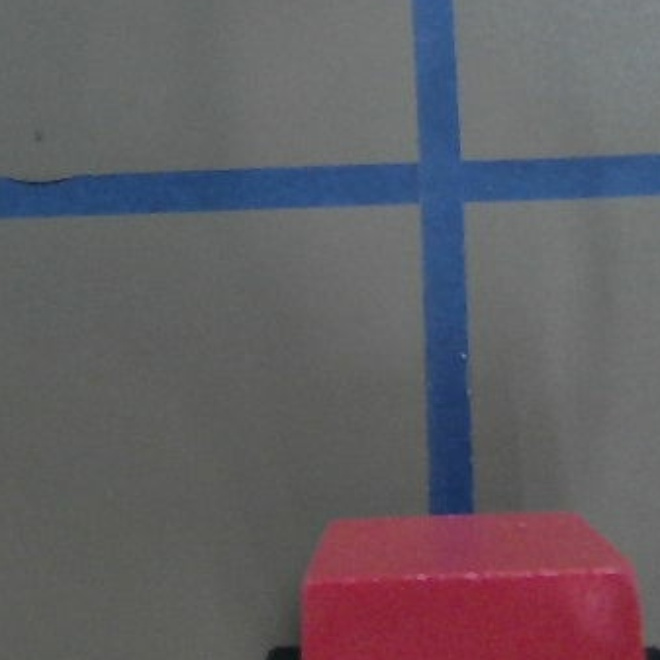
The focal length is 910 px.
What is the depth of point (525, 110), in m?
0.216
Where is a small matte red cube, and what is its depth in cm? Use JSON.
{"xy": [461, 590], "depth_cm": 13.9}
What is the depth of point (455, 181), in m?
0.214
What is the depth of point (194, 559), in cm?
20.1
